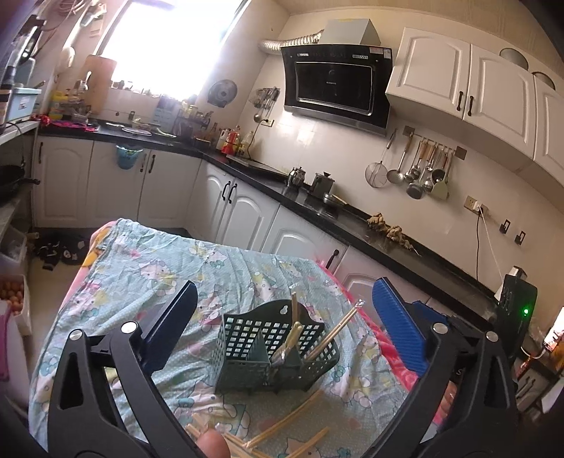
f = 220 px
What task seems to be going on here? Someone seems to be sorting long wooden utensils into or out of a dark divided basket.
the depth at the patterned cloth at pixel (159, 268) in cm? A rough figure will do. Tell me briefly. Depth: 46 cm.
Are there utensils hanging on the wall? Yes, from a rail.
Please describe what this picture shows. A kitchen with white cabinets and dark countertops, where a dark basket and wooden utensils sit on a floral cloth in front of a gripper's black and blue jaws.
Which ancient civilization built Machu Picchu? The Inca
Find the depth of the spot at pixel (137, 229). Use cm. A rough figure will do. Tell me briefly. 54 cm, roughly.
